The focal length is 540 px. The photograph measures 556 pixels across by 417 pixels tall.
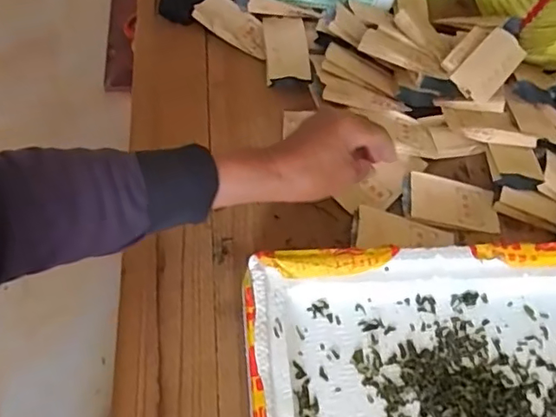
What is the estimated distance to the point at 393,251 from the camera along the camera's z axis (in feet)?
1.62

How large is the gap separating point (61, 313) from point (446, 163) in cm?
75.2

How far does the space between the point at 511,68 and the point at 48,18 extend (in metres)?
1.28

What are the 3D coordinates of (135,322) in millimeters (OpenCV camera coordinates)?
(-128, 102, 482)

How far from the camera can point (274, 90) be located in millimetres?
650

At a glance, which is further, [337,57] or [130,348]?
[337,57]

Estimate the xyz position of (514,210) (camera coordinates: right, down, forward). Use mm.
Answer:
(260, 2, 597)

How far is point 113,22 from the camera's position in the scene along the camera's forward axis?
1405 millimetres

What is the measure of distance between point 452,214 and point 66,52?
109.0cm

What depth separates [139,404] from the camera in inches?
17.66

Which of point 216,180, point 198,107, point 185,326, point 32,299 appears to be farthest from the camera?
point 32,299

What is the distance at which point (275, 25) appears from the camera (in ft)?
2.23

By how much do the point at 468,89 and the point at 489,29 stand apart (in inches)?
4.06

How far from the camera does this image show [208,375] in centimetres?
46.5

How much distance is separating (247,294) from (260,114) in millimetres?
256

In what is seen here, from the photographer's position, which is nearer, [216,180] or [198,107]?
[216,180]

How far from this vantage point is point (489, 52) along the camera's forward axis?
66.2cm

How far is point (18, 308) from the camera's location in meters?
1.00

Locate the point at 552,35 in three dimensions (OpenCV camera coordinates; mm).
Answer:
(321, -201, 638)

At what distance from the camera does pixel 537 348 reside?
50.0 centimetres

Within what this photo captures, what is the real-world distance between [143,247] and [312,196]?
168mm

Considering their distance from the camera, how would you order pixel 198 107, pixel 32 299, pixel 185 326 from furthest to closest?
pixel 32 299
pixel 198 107
pixel 185 326

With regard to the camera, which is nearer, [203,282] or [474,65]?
[203,282]
